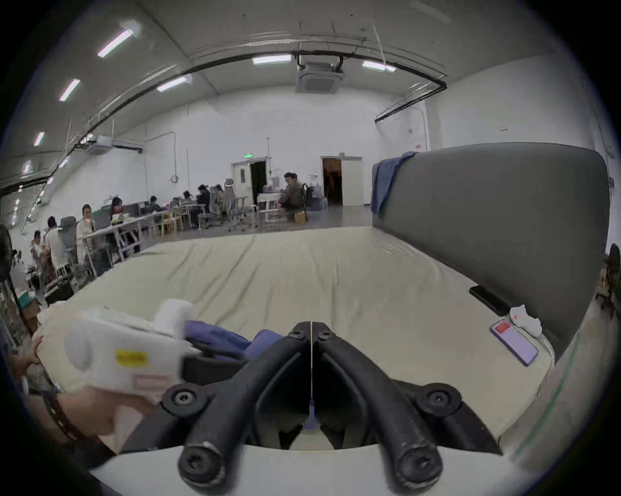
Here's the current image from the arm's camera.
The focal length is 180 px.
Q1. Would you say the point at 321,96 lies more than 30 ft from where the camera is?
A1. no

Q2. Check if the point at 336,212 is closer to camera than the point at 383,176.
A2. no

Q3. Along the viewing direction, how far away is the point at 401,102?
A3. 18.6 ft

Q4. What depth does the camera see the point at 426,143 at?
A4. 18.4 ft

Q5. Would the point at 297,197 be farther from the viewpoint than the point at 421,193?
A5. yes

